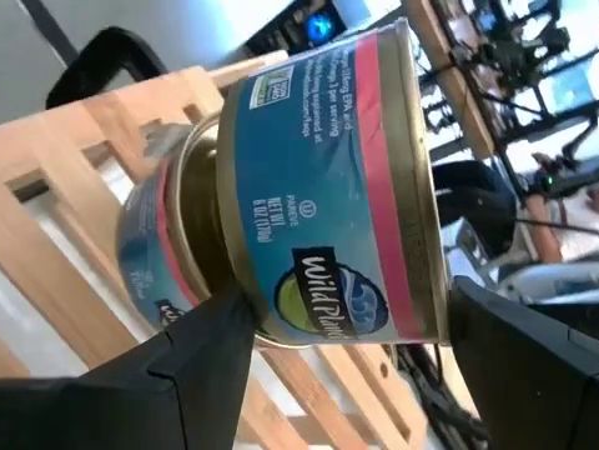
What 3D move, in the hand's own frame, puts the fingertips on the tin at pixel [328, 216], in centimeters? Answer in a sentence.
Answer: The move that takes the tool tip to the tin at pixel [328, 216], in its own frame, is 0.6 cm to the left, 2.8 cm up and 1.4 cm back.
